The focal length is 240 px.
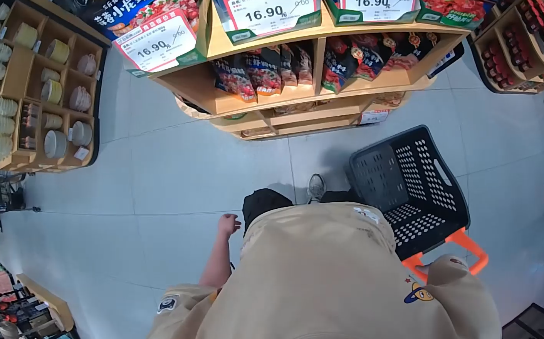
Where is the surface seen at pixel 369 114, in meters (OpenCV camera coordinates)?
(0.453, -0.252, 1.014)

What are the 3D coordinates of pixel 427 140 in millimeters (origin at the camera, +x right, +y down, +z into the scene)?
(662, -114, 843)

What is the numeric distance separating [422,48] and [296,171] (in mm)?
1038

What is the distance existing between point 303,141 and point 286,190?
1.047 ft

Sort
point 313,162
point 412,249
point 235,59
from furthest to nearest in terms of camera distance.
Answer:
point 313,162
point 412,249
point 235,59

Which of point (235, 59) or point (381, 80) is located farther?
point (381, 80)

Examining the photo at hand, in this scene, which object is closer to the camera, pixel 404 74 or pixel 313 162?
pixel 404 74

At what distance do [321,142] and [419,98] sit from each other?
919 mm

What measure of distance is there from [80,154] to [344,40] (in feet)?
7.331

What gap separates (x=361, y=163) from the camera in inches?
51.71

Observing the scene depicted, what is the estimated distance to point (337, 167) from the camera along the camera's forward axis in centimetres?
138.1

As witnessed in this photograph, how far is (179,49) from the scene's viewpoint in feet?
1.227

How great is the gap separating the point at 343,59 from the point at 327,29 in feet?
0.632

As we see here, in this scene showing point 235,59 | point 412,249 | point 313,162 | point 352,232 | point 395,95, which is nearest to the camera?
point 352,232

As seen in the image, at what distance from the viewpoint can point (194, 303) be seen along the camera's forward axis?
261 millimetres

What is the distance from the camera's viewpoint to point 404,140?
1086 mm

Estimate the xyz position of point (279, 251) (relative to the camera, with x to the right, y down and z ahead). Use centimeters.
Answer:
(1.1, 12.2, 33.9)

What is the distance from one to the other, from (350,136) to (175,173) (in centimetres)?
120.5

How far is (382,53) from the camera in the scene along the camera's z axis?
520 mm

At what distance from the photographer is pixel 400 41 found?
19.25 inches

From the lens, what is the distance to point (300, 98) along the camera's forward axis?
28.58 inches

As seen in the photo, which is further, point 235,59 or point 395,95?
point 395,95

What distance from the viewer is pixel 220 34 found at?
0.387 metres
